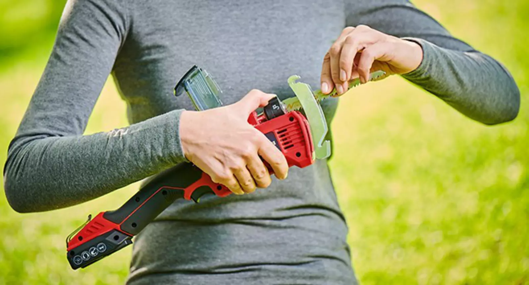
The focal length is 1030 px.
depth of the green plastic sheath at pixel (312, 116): 1.37 m
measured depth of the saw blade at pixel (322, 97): 1.45 m
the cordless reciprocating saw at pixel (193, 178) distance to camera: 1.41 m
